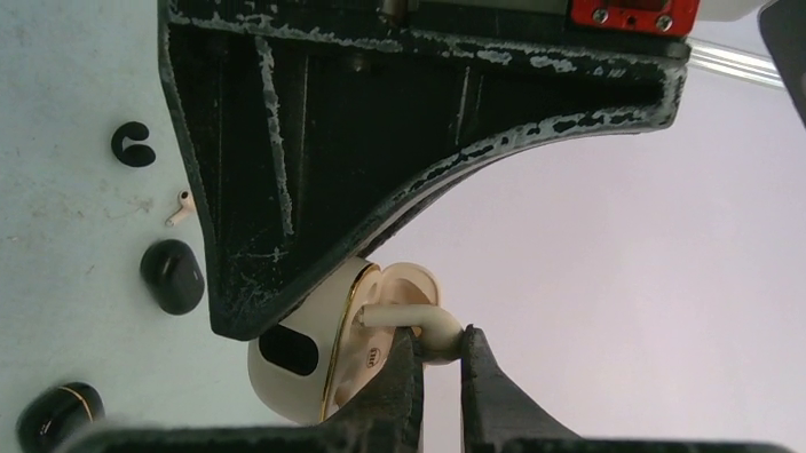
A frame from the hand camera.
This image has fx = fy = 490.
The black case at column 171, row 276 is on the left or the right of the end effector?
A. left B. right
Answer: A
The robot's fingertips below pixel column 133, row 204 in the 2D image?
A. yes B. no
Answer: A
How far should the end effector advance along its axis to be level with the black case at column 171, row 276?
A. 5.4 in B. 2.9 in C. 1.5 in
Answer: A
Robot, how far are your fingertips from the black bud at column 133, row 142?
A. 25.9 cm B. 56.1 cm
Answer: A
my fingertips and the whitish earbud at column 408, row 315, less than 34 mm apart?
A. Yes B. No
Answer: A
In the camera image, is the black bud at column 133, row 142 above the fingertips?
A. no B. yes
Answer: B
